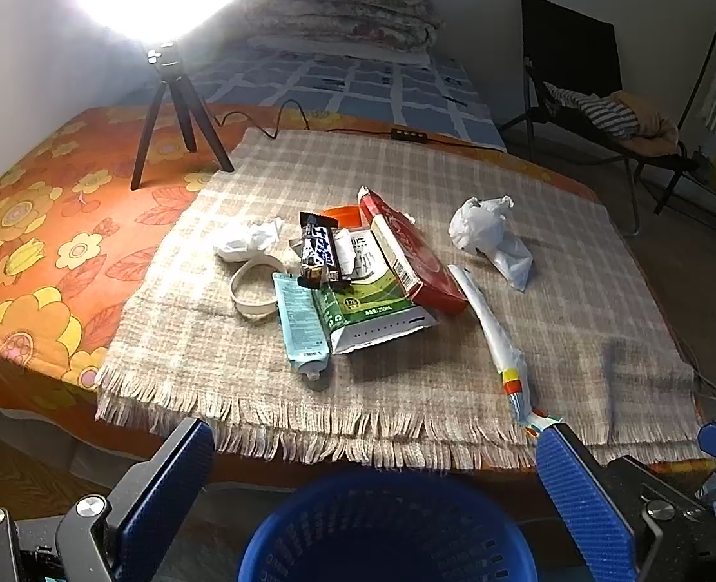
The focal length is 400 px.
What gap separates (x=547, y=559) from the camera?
0.463 meters

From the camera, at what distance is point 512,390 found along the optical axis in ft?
1.011

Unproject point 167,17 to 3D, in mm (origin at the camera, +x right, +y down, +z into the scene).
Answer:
(-229, -329, 351)

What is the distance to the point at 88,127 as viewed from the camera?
2.144 feet

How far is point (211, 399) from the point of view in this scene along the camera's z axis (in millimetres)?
293

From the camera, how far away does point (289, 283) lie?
367 mm

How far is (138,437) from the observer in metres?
0.310

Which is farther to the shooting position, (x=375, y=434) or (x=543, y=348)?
(x=543, y=348)

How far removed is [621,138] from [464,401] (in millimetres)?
1113

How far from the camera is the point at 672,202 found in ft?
5.560

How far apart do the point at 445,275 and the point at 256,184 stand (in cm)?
28.0

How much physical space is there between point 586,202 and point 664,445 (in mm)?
488

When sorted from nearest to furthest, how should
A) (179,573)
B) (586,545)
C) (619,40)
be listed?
(586,545), (179,573), (619,40)

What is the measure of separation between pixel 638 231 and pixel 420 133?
3.729 ft

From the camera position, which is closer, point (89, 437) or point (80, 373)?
point (80, 373)

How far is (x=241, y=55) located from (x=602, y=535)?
58.18 inches

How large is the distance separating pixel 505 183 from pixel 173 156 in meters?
0.548

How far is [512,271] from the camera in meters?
0.435

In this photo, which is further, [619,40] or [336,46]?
[619,40]

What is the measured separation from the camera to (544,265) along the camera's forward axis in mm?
482

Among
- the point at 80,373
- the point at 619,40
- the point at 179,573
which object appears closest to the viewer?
the point at 80,373

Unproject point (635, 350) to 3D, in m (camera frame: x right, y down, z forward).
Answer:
(0.331, 0.067, 0.388)

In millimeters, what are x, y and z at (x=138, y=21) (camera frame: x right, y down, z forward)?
(-262, -325, 340)
